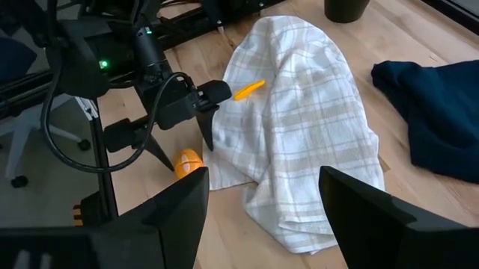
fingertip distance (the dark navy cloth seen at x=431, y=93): 39.4 cm
